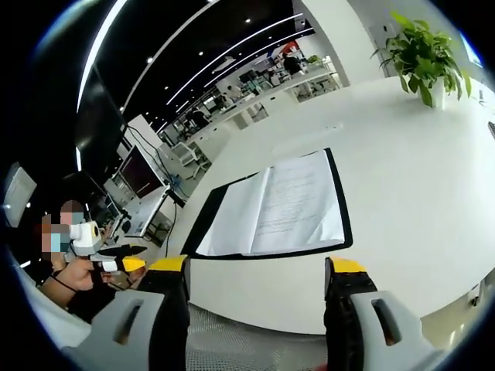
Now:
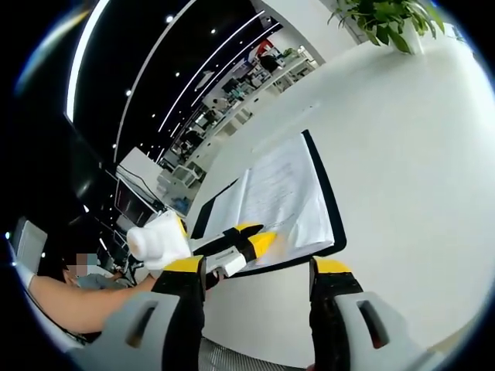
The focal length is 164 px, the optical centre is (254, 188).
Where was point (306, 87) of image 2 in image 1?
[330, 107]
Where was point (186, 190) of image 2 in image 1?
[181, 168]
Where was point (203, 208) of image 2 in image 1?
[213, 192]
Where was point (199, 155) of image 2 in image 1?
[202, 137]
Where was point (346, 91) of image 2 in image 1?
[368, 123]
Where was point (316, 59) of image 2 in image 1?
[340, 75]
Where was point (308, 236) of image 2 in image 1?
[331, 234]
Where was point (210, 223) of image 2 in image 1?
[224, 207]
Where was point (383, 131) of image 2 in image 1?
[391, 169]
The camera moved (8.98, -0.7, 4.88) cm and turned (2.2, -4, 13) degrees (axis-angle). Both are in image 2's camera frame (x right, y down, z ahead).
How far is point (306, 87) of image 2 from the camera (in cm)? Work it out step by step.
Same point in image 1: (330, 107)
Lens distortion: too large to triangulate
Depth: about 63.6 cm
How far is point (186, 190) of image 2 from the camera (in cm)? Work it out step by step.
Same point in image 1: (181, 168)
Lens distortion: too large to triangulate
Depth: about 352.7 cm
